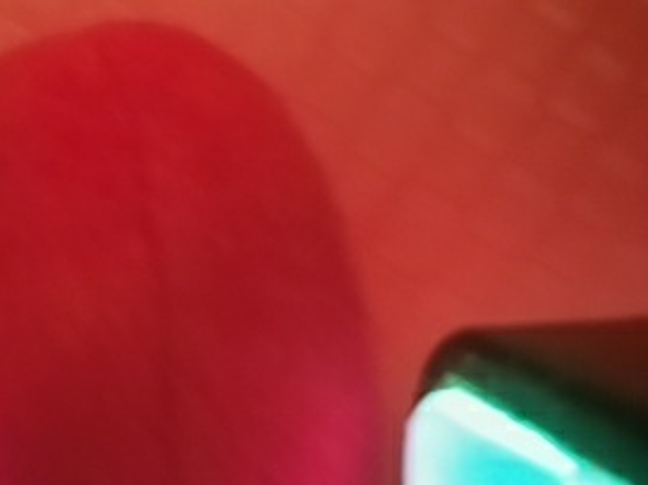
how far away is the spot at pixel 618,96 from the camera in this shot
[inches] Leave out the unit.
3.8
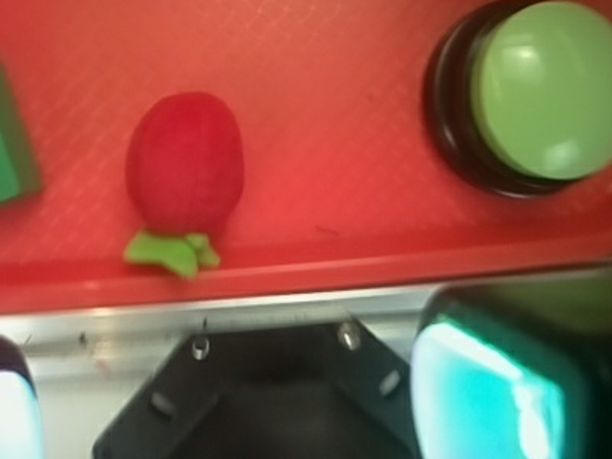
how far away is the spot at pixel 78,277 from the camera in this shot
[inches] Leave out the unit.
7.8
